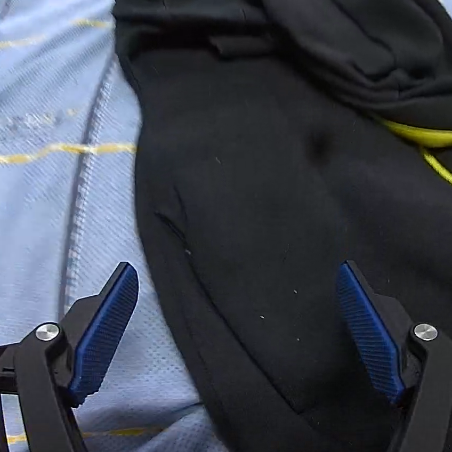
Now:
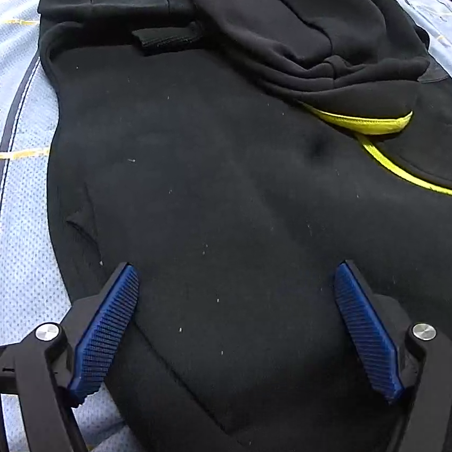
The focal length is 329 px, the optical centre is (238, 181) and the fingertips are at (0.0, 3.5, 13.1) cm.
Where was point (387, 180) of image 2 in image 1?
[445, 189]
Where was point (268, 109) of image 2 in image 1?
[339, 117]
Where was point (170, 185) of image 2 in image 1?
[250, 184]
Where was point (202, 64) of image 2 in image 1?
[276, 72]
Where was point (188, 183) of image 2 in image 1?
[267, 183]
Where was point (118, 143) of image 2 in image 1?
[200, 142]
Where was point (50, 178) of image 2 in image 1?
[137, 173]
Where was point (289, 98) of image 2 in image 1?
[358, 108]
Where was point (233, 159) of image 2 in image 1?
[307, 163]
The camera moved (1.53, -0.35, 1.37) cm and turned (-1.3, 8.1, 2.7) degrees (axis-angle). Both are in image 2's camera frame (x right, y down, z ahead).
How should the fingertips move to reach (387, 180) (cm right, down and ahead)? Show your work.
Same point in image 1: (445, 189)
Lens distortion: too large to triangulate
Estimated depth ≈ 15.4 cm
Right of the camera ≈ 7.6 cm
Down from the camera ≈ 0.0 cm
From the fingertips = (right, down, depth) - fingertips = (7.6, 0.0, 15.4) - (0.0, 3.5, 13.1) = (7.6, -3.5, 2.3) cm
Between the fingers? no
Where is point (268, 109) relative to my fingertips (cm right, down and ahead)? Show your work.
Same point in image 1: (339, 117)
Lens distortion: too large to triangulate
Estimated depth ≈ 18.6 cm
Right of the camera = (x - centre x) × depth / focal length = (268 - 238) × 18.6 / 329 = 1.7 cm
Down from the camera = (y - centre y) × depth / focal length = (109 - 181) × 18.6 / 329 = -4.1 cm
From the fingertips = (right, down, depth) - fingertips = (1.7, -4.1, 18.6) - (0.0, 3.5, 13.1) = (1.7, -7.6, 5.5) cm
Between the fingers? no
